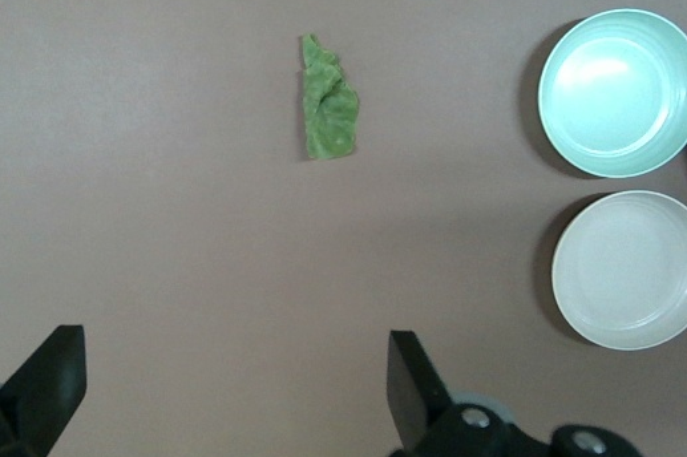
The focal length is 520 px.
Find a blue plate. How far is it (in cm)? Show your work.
Location: (615, 79)
Opposite edges: (614, 11), (614, 177)
Apparent span = 177 − 11 = 166 px
True span ≈ 19.7 cm
Depth = focal length × true span / apparent span = 520 × 19.7 / 166 = 61.7 cm
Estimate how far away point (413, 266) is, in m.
0.639
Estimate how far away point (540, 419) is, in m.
0.655
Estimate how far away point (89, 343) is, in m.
0.640
